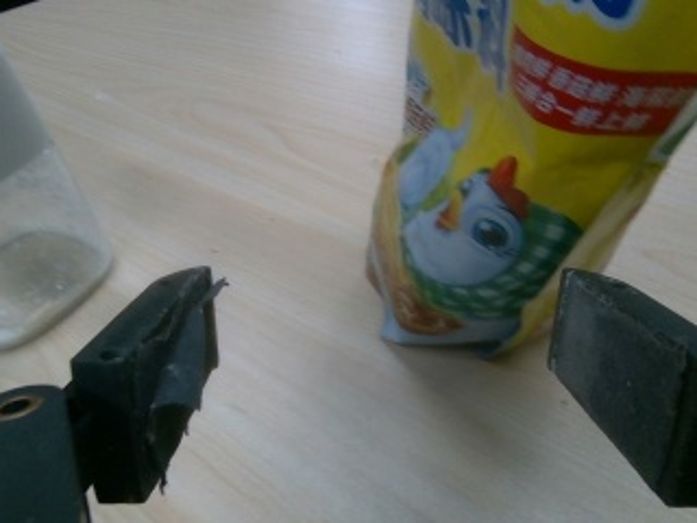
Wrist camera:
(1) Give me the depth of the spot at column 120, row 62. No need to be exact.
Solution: The spot at column 120, row 62 sits about 41 cm away.
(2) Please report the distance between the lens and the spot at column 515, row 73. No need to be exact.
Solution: Looks like 10 cm.
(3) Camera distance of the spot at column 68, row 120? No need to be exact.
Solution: About 34 cm.
